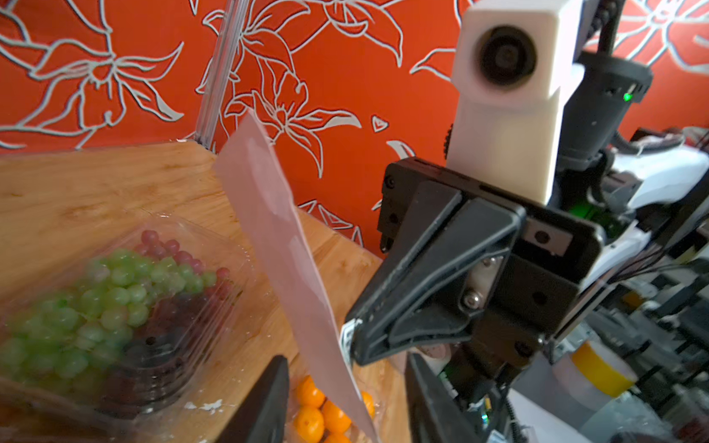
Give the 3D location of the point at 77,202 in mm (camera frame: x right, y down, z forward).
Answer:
(-408, -27, 402)

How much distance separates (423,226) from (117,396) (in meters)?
0.264

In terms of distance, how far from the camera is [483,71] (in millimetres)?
112

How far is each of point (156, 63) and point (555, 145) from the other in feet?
2.426

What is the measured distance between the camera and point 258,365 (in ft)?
1.130

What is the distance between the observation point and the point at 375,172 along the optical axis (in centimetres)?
73.3

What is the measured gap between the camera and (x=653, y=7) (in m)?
0.519

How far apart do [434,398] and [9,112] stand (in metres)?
0.674

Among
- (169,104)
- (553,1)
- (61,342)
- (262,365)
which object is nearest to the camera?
(553,1)

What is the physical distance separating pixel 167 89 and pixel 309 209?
17.11 inches

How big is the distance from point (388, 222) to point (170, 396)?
22.3 centimetres

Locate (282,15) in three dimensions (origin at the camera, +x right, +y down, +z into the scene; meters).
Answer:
(-0.176, -0.472, 0.667)

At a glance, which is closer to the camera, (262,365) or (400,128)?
(262,365)

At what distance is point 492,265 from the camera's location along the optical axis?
12.4 cm

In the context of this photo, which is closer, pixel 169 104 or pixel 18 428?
pixel 18 428

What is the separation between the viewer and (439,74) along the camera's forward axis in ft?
2.073

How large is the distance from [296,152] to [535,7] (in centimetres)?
71.7

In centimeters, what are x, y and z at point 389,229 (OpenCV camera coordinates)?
(2.0, 0.4, 17.0)

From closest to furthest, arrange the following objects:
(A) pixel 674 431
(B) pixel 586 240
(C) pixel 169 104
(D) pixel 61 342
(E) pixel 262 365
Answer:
(B) pixel 586 240, (D) pixel 61 342, (E) pixel 262 365, (A) pixel 674 431, (C) pixel 169 104

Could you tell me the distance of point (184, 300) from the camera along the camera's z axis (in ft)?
0.954

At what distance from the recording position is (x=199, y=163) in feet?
2.174

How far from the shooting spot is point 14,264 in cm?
29.6

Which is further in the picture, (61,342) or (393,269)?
(61,342)
